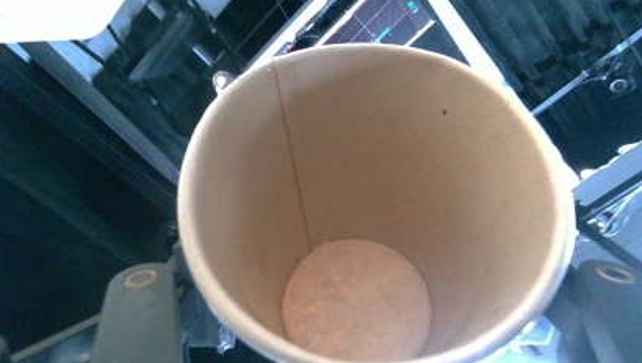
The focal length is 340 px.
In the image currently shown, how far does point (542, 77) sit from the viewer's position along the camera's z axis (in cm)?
185.9

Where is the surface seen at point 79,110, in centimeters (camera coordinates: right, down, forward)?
(-91.1, -26.8, 127.9)

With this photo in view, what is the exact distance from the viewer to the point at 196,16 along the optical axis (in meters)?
1.482

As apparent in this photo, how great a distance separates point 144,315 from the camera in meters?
0.060

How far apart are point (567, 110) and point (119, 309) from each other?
94.00 inches

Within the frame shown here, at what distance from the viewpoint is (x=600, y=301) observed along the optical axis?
0.060 metres

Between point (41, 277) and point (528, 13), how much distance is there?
2.352 m

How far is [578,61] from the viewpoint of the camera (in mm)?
1805

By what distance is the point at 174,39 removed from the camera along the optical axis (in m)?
1.519

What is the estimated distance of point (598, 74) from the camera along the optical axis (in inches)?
71.55

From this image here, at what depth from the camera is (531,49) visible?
70.22 inches

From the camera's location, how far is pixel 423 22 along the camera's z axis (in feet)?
5.164

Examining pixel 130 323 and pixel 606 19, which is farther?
pixel 606 19

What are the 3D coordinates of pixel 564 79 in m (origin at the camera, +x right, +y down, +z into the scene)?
(1.346, -0.567, 1.855)

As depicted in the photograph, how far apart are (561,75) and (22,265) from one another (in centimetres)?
254.0

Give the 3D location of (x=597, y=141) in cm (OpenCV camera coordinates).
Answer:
(163.3, -23.6, 198.2)

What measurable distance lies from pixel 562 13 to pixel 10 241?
250.7cm

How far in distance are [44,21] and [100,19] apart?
0.086m

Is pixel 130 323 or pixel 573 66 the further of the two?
pixel 573 66

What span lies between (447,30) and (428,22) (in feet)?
0.356
